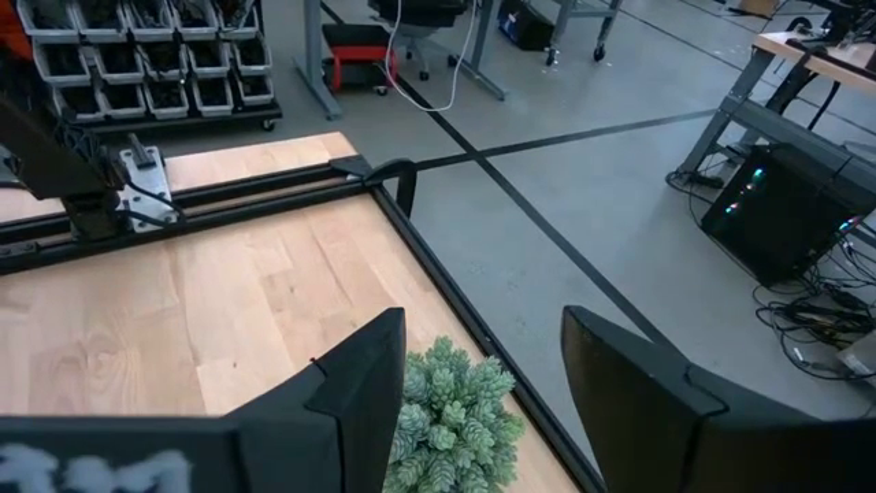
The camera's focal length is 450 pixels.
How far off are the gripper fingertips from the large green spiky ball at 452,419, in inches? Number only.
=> 10
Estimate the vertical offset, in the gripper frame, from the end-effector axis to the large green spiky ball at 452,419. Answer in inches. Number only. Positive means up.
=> -7
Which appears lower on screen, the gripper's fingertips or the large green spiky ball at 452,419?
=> the large green spiky ball at 452,419
